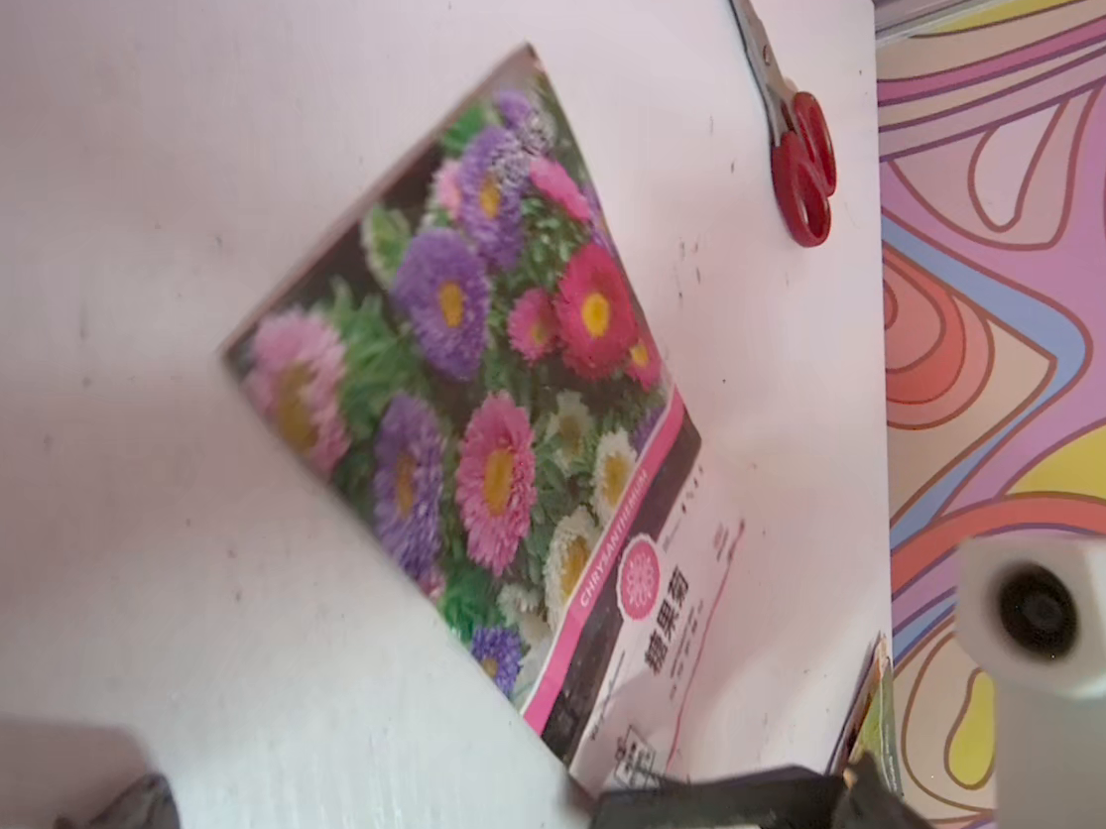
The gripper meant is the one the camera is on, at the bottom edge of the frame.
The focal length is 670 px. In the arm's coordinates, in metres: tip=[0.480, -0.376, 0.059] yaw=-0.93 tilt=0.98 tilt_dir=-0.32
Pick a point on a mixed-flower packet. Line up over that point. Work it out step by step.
Mixed-flower packet: pixel (448, 366)
Going straight down, the gripper lands at: (333, 744)
Error right in the image ≈ 0.027 m
Error up in the image ≈ 0.066 m
Image right, in the arm's axes = (cos(yaw), sin(yaw)) = (cos(-0.93), sin(-0.93)) = (0.598, -0.802)
Image up, in the arm's axes = (-sin(yaw), cos(yaw)) = (0.802, 0.598)
Move = error right × image right + error up × image up = 0.027 × (0.598, -0.802) + 0.066 × (0.802, 0.598) = (0.069, 0.018) m
Target = tip + move = (0.480, -0.376) + (0.069, 0.018) = (0.549, -0.358) m
Length of the move = √(0.069² + 0.018²) = 0.071 m
Lined up to begin with (within 0.02 m)? 0.071 ≥ 0.02, so no
